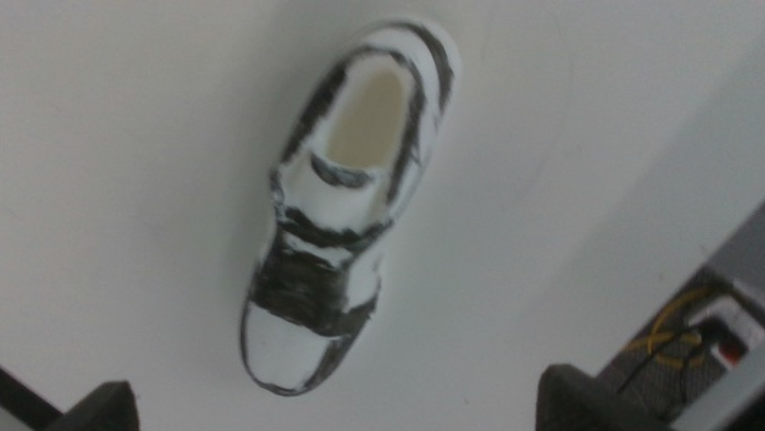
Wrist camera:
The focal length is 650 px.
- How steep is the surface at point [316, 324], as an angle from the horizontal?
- 18 deg
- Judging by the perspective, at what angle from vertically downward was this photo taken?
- 15 deg
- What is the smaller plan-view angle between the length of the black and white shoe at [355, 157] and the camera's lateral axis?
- 70 deg
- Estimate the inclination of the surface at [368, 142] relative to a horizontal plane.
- 22 deg
